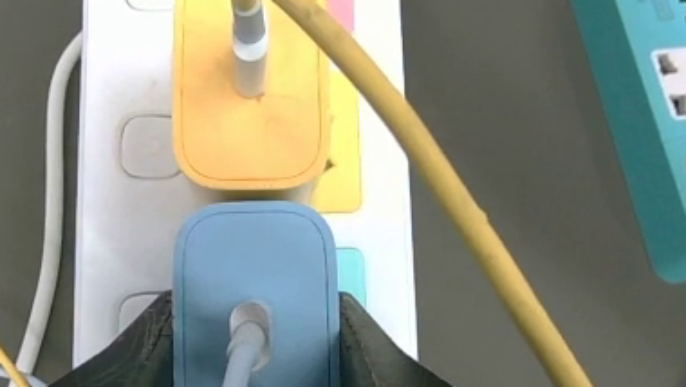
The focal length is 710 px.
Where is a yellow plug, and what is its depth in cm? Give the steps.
Location: (241, 145)
Endpoints: (174, 79), (329, 79)
Apparent size = 329 - 174 = 155 px
Actual size ≈ 2.7 cm
Distance = focal length · actual size / apparent size = 710 · 2.7 / 155 = 12.4 cm
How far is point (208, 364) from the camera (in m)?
0.12
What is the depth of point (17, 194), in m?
0.30
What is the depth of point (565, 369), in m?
0.11
